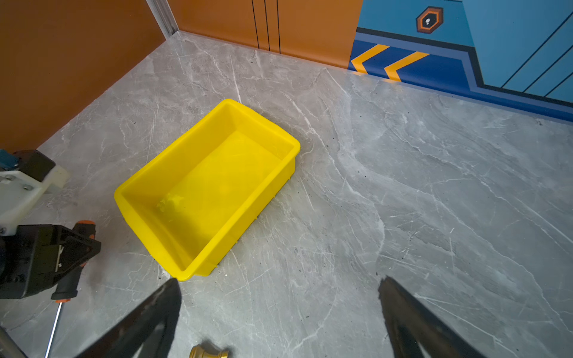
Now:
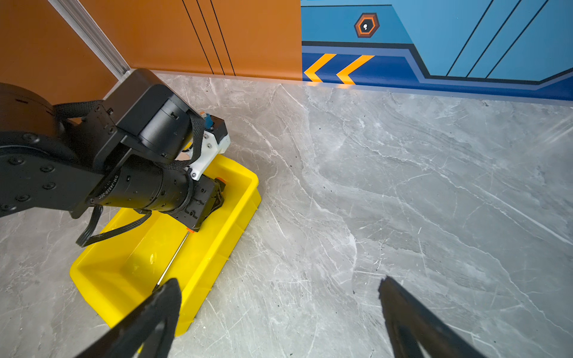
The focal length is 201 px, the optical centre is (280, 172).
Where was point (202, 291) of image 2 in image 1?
[228, 242]
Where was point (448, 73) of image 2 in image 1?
[504, 85]
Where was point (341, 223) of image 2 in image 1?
[371, 208]
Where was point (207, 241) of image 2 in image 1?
[238, 199]
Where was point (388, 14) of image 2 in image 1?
[455, 11]
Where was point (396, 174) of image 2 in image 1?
[434, 172]
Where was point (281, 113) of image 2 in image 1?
[323, 95]
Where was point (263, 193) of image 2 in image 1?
[296, 166]
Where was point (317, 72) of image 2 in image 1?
[364, 63]
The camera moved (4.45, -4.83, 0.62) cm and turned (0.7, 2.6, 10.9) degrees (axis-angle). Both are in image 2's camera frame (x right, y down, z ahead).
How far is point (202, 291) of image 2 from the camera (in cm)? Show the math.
In image 1: (228, 242)
Lens distortion: small, but non-square pixels can throw off triangulation
Estimated depth ≈ 28.8 cm
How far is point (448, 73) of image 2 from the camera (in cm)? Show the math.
In image 1: (504, 85)
Lens distortion: small, but non-square pixels can throw off triangulation
Estimated depth ≈ 43.6 cm
